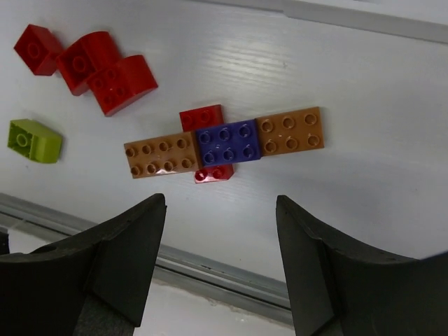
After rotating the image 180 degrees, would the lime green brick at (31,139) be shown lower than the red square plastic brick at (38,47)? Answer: no
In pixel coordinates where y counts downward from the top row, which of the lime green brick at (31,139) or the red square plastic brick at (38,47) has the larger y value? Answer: the lime green brick
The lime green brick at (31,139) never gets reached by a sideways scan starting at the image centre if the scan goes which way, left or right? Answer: right
